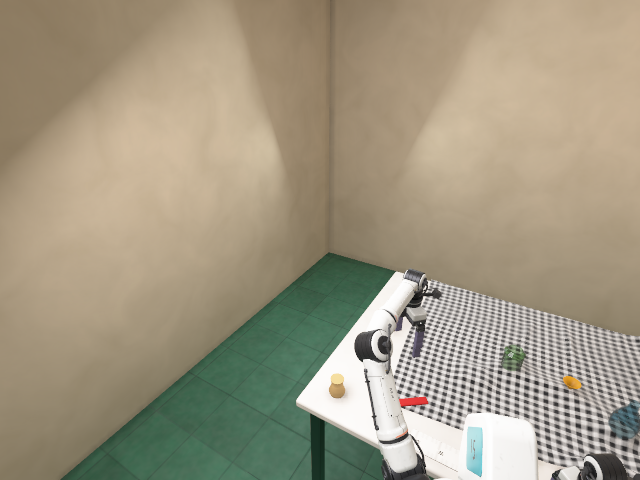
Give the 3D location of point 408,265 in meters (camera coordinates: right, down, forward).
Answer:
(0.876, 0.252, 3.658)

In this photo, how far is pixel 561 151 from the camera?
103.60 inches

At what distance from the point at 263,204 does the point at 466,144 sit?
1.679 m

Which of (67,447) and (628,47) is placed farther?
(628,47)

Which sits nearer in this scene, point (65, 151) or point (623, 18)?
point (65, 151)

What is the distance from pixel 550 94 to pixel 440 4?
3.293ft

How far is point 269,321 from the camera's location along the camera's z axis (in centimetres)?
307.4

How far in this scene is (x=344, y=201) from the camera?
374.8cm

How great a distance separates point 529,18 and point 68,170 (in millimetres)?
2857

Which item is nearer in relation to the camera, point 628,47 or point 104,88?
point 104,88

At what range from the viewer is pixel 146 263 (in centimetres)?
210.0

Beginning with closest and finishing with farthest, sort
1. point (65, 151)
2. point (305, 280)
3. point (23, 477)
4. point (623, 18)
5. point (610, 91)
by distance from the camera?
1. point (65, 151)
2. point (23, 477)
3. point (623, 18)
4. point (610, 91)
5. point (305, 280)

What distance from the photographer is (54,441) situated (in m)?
1.873

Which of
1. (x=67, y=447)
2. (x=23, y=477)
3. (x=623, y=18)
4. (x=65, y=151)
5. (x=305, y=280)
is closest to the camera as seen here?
(x=65, y=151)

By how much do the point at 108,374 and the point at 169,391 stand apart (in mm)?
503

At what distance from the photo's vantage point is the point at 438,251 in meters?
3.431

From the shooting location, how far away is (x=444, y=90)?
286.6 centimetres

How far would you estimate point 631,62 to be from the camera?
2.266 meters

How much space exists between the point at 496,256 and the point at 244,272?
6.974 feet

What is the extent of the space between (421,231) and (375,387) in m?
2.646

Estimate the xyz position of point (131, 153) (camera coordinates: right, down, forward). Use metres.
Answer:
(-0.954, -0.438, 1.871)

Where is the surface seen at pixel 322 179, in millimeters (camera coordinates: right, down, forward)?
(24, -593, 3622)

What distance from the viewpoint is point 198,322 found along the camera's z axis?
8.462 ft
